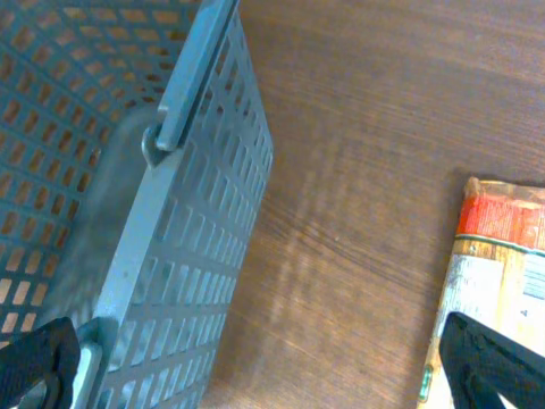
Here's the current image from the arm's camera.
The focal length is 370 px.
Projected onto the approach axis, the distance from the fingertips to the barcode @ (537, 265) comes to 202 millimetres.
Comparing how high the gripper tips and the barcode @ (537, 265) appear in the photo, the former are lower.
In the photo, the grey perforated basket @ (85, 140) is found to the left of the gripper.
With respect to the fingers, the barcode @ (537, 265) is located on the right.
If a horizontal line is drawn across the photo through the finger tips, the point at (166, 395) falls below it.
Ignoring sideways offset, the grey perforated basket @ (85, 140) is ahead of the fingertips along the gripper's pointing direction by 362 millimetres.
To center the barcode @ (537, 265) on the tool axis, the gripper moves 249 millimetres right and 121 millimetres down.
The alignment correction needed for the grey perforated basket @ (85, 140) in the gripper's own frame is 214 millimetres left and 52 millimetres down.
